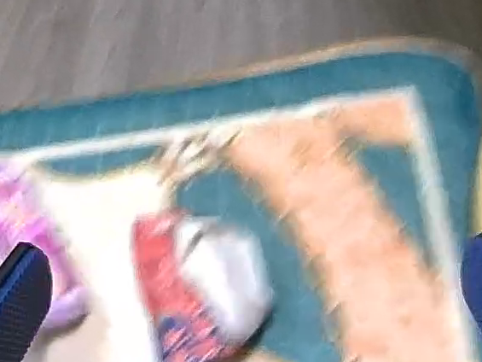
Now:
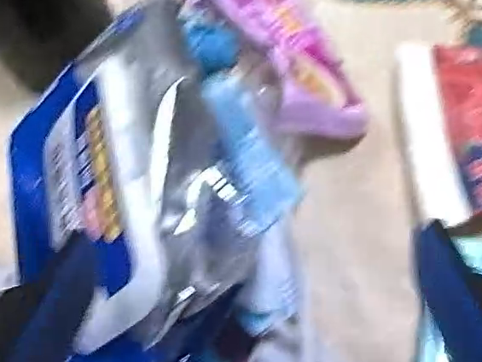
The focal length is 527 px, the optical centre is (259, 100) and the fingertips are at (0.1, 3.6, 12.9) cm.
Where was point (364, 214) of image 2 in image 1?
out of view
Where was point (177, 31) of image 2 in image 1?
out of view
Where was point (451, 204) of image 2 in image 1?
out of view
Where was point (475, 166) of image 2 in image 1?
[168, 336]
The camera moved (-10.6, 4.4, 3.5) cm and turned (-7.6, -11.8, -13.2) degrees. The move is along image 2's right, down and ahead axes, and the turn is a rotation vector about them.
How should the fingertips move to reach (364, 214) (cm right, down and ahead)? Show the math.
Match in image 1: out of view, so can't triangulate
Depth by eye ≈ 22.7 cm
Right of the camera ≈ 4.7 cm
Down from the camera ≈ 5.1 cm
Offset = (right, down, depth) - fingertips = (4.7, 5.1, 22.7) - (0.1, 3.6, 12.9) = (4.6, 1.5, 9.8) cm
Between the fingers? no
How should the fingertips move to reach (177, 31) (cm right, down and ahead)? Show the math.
Match in image 1: out of view, so can't triangulate
Depth by eye ≈ 19.2 cm
Right of the camera = (x - centre x) * depth / focal length = (177 - 259) * 19.2 / 527 = -3.0 cm
Down from the camera = (y - centre y) * depth / focal length = (31 - 100) * 19.2 / 527 = -2.5 cm
Offset = (right, down, depth) - fingertips = (-3.0, -2.5, 19.2) - (0.1, 3.6, 12.9) = (-3.1, -6.1, 6.3) cm
Between the fingers? no
